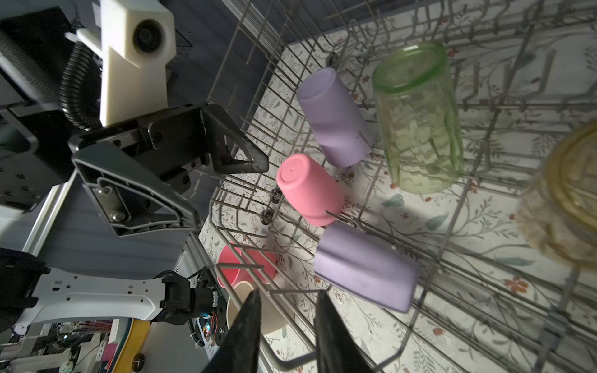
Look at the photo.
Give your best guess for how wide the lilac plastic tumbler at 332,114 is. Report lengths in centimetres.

Around 6.8 centimetres.

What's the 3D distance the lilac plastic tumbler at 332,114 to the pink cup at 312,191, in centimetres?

Around 9.9 centimetres.

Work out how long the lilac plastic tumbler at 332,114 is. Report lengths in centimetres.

Around 14.0 centimetres.

